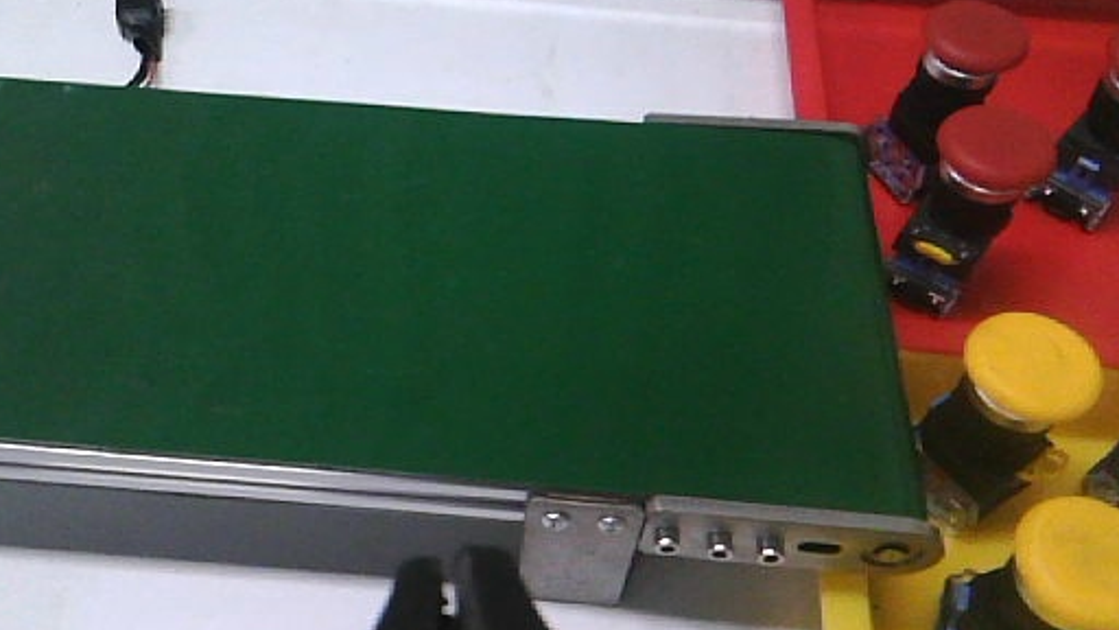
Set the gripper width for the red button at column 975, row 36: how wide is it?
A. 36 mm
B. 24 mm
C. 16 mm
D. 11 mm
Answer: A
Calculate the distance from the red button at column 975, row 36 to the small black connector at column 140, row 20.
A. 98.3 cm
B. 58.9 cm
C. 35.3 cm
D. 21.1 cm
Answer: C
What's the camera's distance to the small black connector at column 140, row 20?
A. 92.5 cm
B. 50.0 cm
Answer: B
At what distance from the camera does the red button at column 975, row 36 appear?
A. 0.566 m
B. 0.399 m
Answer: B
